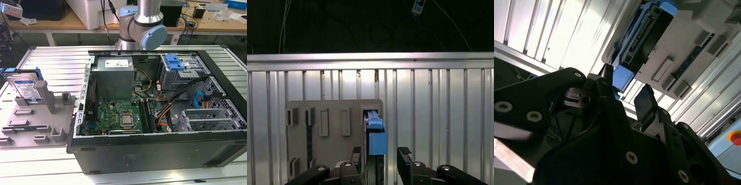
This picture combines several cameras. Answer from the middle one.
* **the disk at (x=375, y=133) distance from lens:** 18.1 cm.
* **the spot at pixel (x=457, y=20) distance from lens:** 117.1 cm.
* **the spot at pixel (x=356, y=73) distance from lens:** 33.9 cm.
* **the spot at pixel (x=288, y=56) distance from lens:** 33.3 cm.
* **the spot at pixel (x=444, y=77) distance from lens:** 34.1 cm.
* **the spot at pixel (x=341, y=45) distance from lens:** 116.4 cm.
